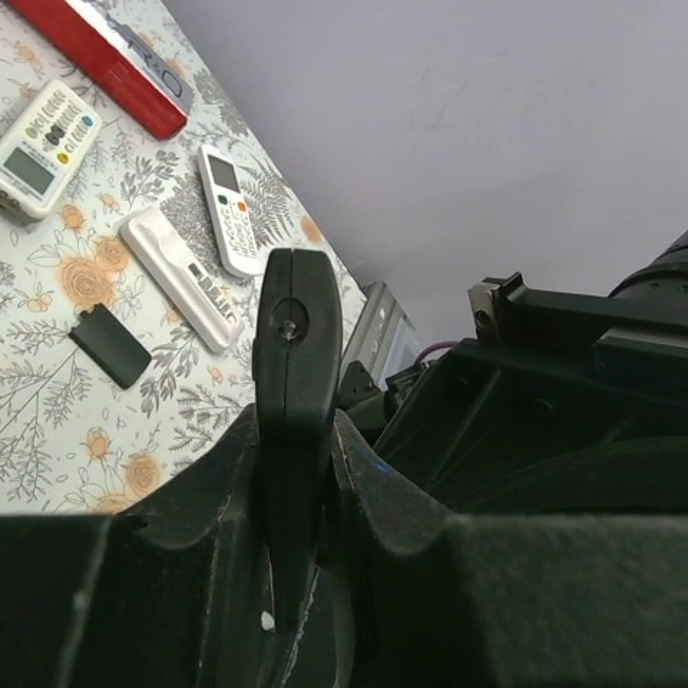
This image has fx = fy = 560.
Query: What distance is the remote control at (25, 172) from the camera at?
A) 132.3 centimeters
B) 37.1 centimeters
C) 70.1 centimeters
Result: B
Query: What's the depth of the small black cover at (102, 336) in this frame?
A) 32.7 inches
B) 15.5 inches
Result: B
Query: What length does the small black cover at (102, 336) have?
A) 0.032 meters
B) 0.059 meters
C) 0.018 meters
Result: B
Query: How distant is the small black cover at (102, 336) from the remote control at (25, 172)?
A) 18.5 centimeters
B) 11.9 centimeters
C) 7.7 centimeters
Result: B
